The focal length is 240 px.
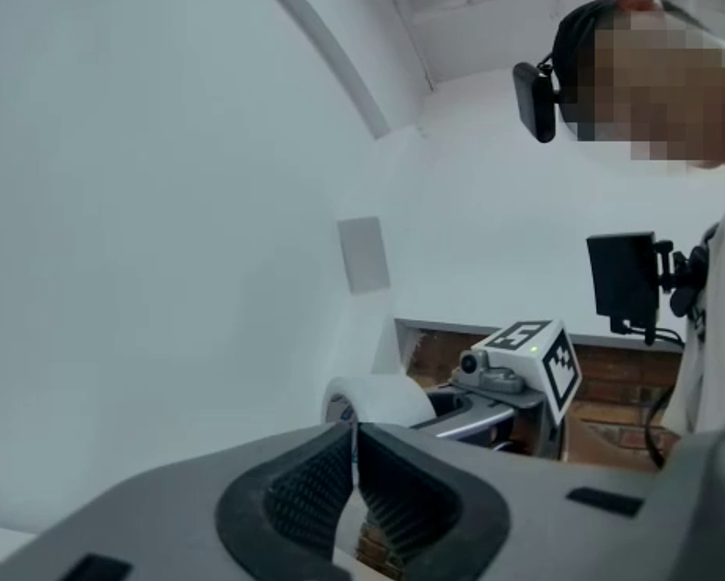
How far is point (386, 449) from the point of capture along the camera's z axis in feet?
0.257

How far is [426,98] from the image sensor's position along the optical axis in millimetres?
1220

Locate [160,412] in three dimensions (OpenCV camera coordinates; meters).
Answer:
(-0.382, 0.229, 0.330)

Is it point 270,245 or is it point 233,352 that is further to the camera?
point 270,245

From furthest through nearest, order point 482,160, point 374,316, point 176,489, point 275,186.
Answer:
1. point 482,160
2. point 374,316
3. point 275,186
4. point 176,489

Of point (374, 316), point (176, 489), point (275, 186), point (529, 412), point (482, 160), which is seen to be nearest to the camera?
point (176, 489)

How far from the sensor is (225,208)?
453 millimetres

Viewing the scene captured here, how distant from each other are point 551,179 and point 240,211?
950 millimetres

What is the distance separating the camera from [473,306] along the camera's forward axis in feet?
2.033

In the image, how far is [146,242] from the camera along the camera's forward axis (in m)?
0.328

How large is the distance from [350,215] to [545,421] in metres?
0.690

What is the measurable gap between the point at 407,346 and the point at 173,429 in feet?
2.252

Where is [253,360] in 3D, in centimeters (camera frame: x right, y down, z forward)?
(-25.7, 16.4, 51.1)

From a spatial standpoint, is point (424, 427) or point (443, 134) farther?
point (443, 134)

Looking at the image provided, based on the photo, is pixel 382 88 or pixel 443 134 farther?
pixel 443 134

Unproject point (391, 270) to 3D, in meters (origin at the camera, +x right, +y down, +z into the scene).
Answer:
(0.090, -0.061, 0.730)

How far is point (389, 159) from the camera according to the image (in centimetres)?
78.8

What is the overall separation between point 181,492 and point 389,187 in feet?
2.586

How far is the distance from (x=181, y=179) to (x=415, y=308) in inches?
26.23

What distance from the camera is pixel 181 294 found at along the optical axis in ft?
1.259

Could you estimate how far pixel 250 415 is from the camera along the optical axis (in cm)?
49.2

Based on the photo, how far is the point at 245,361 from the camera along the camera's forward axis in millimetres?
495

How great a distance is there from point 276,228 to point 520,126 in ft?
3.535
